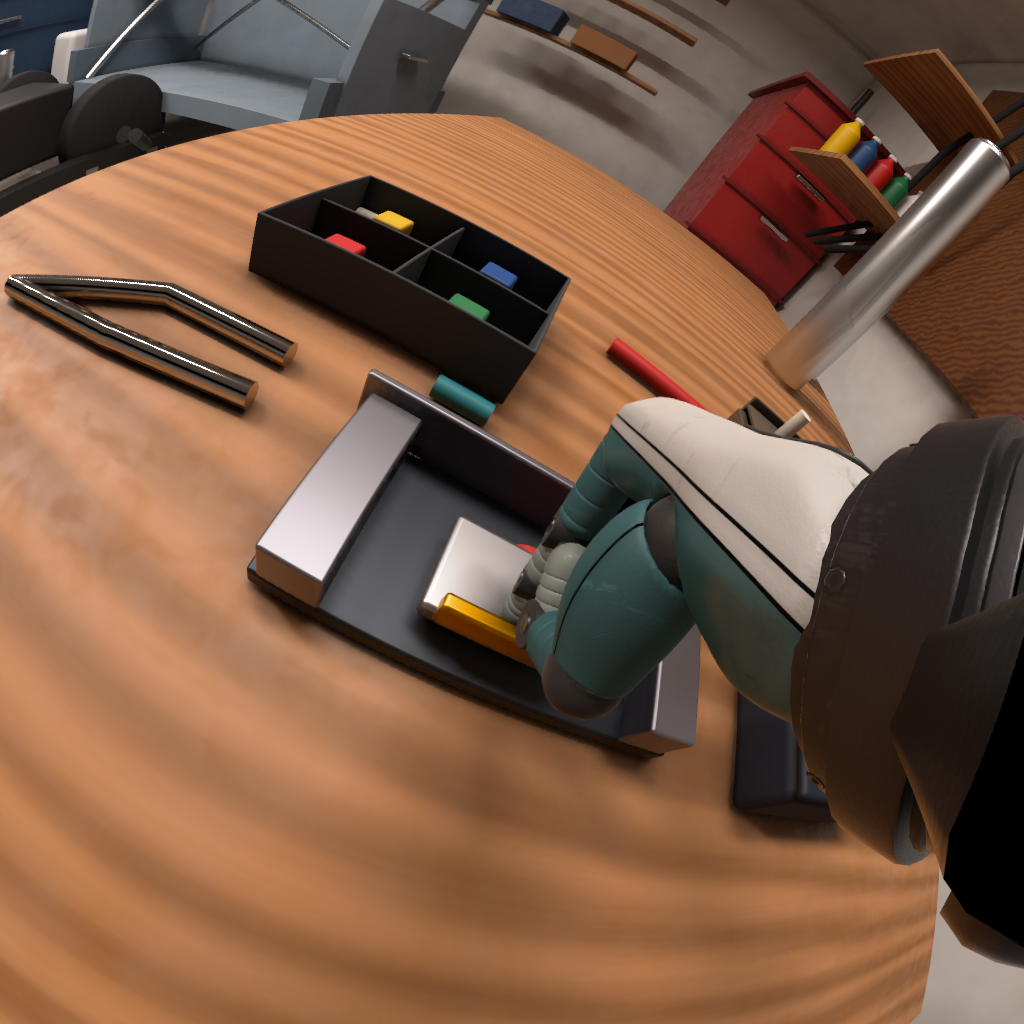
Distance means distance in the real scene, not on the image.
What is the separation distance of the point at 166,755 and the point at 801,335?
3.229ft

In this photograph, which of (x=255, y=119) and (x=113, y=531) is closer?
(x=113, y=531)

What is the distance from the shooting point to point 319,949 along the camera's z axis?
104 mm

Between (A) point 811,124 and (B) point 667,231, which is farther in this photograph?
(A) point 811,124

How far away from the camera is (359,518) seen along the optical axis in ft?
0.565

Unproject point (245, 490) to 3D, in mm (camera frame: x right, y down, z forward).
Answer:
(-126, -10, 192)

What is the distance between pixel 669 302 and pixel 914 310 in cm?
140.4

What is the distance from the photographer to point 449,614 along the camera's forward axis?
170mm

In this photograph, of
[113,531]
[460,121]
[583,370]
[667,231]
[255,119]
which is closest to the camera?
[113,531]

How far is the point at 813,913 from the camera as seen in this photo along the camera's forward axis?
0.630 ft

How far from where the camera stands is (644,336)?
0.515m

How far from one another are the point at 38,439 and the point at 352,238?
27.6 cm

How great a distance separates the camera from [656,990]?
0.442 ft

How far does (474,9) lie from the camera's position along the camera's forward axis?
1.514 metres

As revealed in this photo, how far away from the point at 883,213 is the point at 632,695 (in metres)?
2.053

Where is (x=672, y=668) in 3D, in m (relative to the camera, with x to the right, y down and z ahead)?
(0.078, 0.076, 0.206)

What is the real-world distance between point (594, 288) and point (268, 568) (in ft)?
1.710

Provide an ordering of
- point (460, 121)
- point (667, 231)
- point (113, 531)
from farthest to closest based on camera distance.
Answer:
point (667, 231) > point (460, 121) > point (113, 531)

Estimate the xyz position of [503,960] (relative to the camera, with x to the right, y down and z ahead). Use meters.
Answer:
(-0.004, 0.189, 0.127)

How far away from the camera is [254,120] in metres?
1.313

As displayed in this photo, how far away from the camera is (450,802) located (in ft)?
0.532

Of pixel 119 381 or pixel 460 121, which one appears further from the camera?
pixel 460 121

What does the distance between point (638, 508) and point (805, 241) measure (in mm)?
2832
